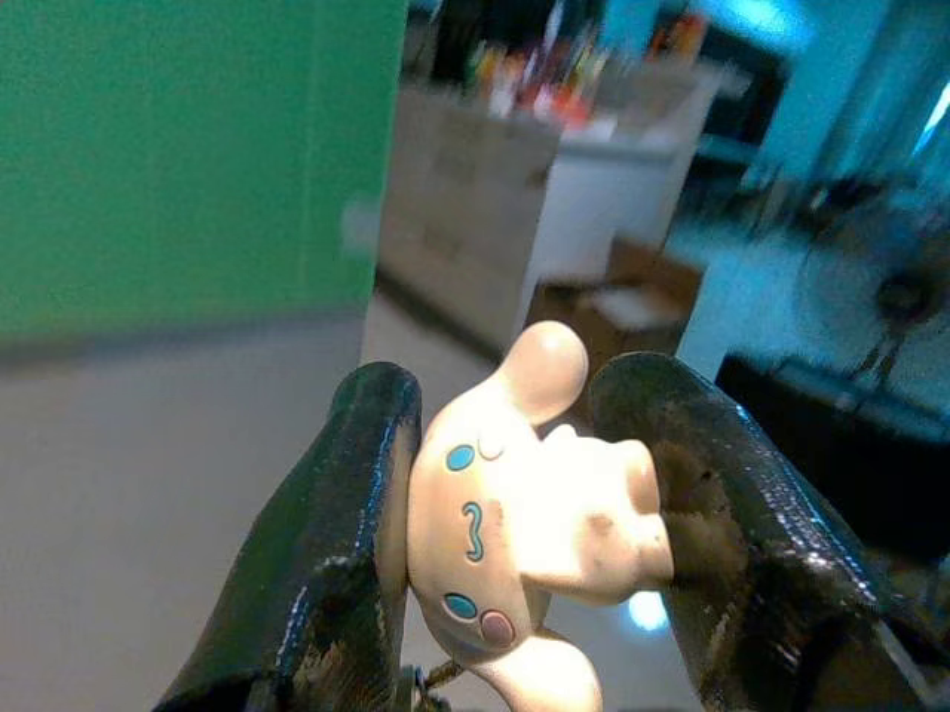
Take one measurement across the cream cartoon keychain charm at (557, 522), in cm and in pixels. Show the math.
True size ≈ 3.5 cm
Endpoints: (422, 605), (653, 465)
Size in the image = sqrt((653 - 422)^2 + (605 - 465)^2) = 270 px
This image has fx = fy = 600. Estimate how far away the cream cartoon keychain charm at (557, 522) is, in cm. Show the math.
Distance = focal length * true size / size in the image = 600 * 3.5 / 270 = 7.8 cm
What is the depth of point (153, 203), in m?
0.38
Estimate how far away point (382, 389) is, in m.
0.09
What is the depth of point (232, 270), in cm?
43.0
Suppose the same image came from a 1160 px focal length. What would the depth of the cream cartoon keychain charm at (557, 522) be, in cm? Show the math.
Distance = focal length * true size / size in the image = 1160 * 3.5 / 270 = 15.0 cm
